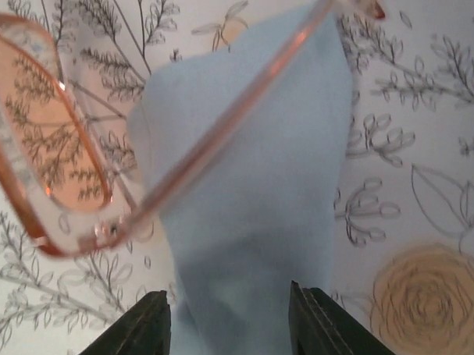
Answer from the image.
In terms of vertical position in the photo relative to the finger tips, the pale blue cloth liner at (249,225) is further up.
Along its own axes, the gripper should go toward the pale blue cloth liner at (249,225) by 0.4 centimetres right and 1.6 centimetres up.
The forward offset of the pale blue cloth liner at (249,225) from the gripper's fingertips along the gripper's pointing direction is 2.0 centimetres.
